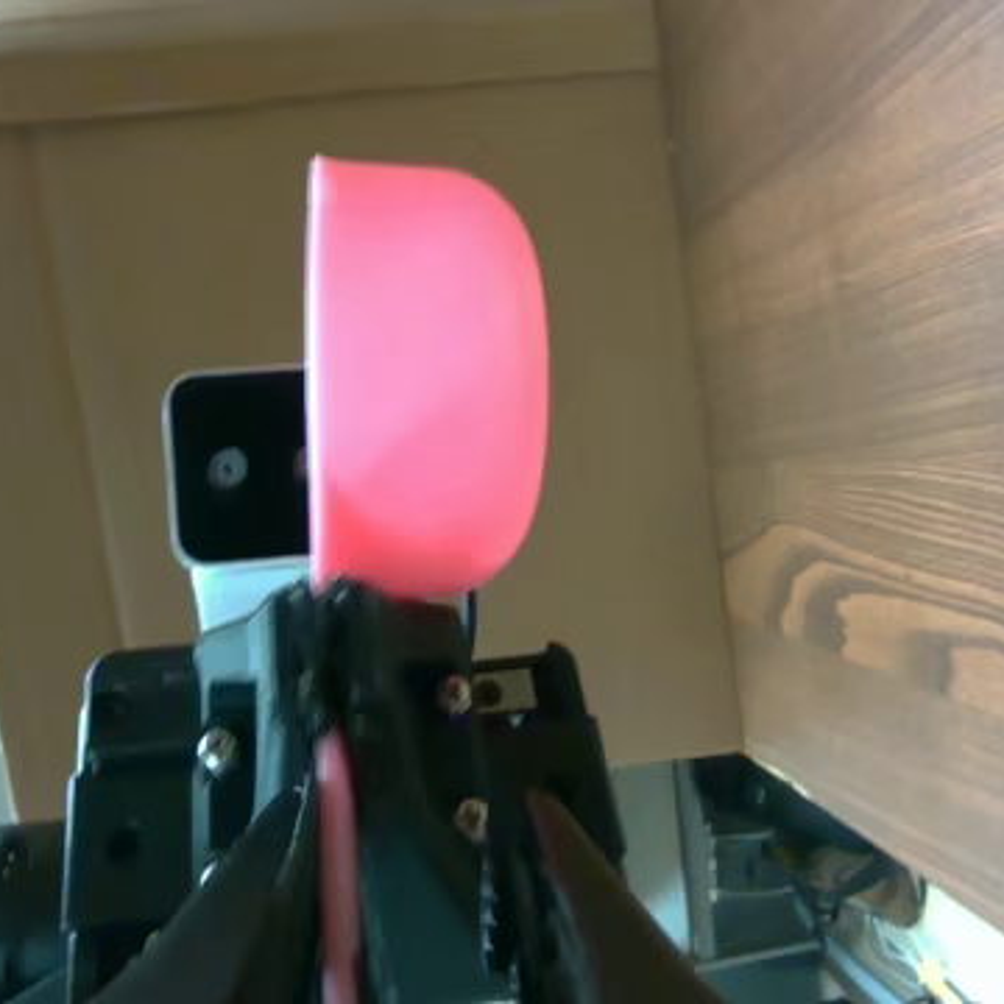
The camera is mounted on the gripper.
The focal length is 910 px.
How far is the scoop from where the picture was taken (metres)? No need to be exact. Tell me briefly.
The estimated depth of the scoop from the camera is 0.12 m.

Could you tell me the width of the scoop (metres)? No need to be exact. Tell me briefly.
The width of the scoop is 0.03 m.

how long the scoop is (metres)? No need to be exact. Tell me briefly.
The actual length of the scoop is close to 0.06 m.

